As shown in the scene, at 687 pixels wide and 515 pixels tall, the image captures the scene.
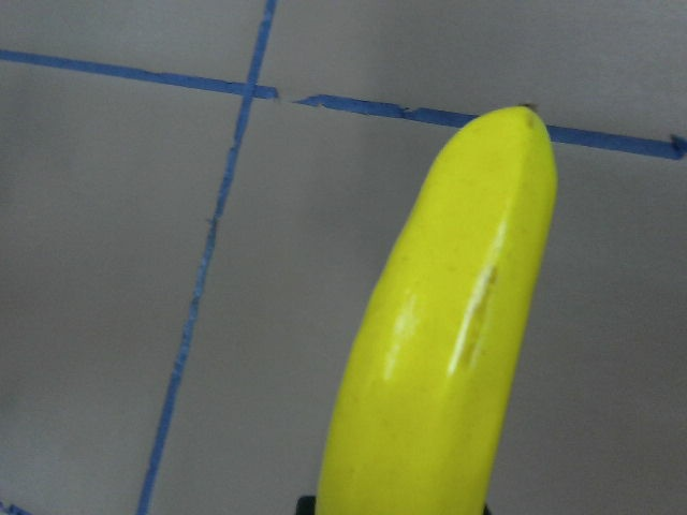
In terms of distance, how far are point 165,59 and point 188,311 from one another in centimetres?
21.9

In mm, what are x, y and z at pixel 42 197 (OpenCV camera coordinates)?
(-281, -54, 460)

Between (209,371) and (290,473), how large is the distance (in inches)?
3.90

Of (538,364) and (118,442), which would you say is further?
(118,442)

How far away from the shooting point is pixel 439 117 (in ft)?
1.152

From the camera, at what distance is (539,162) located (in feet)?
0.469

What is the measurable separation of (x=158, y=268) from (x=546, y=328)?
30.3cm

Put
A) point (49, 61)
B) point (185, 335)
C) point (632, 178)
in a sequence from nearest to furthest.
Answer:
point (632, 178) < point (185, 335) < point (49, 61)

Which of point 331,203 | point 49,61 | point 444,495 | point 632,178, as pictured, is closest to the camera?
point 444,495

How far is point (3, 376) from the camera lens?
1.498 ft

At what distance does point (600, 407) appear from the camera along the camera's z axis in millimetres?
304

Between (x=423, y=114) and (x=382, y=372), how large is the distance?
27.1cm

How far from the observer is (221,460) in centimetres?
38.1

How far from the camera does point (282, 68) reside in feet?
1.290

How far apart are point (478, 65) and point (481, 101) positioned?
26 mm

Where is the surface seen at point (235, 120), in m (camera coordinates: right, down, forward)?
(-0.088, -0.110, 0.402)

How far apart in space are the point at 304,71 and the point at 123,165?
0.180 m

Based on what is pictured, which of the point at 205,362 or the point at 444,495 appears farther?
the point at 205,362

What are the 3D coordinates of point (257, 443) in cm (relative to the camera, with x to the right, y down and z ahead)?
(-6.6, 14.1, 37.3)

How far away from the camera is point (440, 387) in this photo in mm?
115

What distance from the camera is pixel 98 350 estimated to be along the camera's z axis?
1.397ft

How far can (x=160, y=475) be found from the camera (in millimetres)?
396

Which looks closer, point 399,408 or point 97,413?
point 399,408
